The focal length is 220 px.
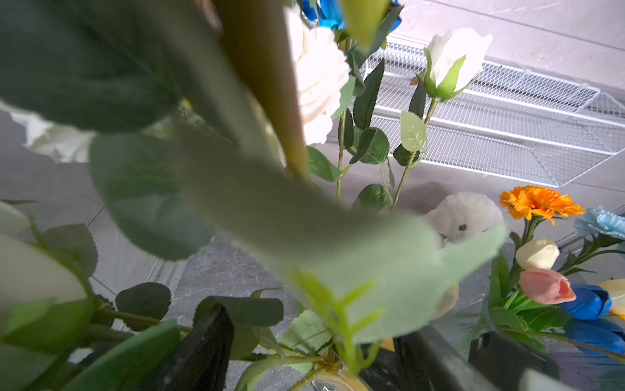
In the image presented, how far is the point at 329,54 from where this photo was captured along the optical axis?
103 millimetres

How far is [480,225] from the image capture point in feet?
1.459

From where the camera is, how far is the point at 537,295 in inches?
9.63

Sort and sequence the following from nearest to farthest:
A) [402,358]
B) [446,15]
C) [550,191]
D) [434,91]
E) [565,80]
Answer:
[402,358] → [434,91] → [550,191] → [446,15] → [565,80]

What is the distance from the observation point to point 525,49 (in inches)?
14.33

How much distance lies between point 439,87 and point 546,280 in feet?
0.745

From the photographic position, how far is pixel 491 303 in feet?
1.021

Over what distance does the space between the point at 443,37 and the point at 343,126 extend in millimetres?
130

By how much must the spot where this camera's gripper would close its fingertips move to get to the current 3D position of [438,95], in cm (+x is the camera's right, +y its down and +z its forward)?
(13.0, -13.8, 12.9)

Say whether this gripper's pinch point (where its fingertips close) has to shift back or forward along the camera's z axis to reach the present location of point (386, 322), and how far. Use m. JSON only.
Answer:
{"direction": "back", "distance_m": 0.037}

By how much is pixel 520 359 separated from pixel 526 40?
18.09 inches

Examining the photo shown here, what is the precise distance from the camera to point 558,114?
0.404m

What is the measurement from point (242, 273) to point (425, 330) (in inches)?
18.95

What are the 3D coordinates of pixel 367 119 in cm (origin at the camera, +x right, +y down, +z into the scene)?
(4.7, -5.4, 18.7)

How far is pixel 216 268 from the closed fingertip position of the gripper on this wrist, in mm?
462

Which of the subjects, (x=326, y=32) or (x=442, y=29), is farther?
(x=442, y=29)

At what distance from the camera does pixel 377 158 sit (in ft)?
0.834

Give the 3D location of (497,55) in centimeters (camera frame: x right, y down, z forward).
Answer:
(31.8, -21.0, 37.3)

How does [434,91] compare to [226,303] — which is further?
[434,91]

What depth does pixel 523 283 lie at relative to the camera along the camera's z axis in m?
0.256

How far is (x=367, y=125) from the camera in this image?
19.0 cm

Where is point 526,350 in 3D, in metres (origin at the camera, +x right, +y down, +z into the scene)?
(0.114, 0.082, 0.116)

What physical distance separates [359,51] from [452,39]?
113 mm

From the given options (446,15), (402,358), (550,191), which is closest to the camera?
(402,358)

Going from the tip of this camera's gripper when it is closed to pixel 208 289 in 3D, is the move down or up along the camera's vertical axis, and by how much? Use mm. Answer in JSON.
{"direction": "down", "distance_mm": 151}

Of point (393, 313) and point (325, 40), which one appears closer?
point (393, 313)

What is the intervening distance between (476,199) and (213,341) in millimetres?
536
